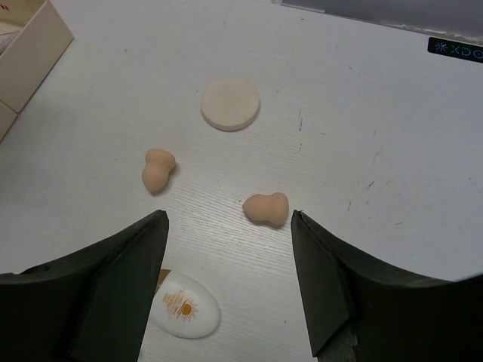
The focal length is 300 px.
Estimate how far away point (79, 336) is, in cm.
7.0
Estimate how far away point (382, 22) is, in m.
0.51
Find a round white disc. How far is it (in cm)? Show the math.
Position in the image: (230, 99)
Edge pixels: (201, 104), (259, 104)
Size in the image = 259 − 201 = 58 px
Real size ≈ 8.5 cm
Depth = focal length × real size ÷ size in the image = 300 × 8.5 ÷ 58 = 44.0 cm
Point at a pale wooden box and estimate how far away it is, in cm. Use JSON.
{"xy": [31, 56], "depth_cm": 44.4}
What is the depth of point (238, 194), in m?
0.40
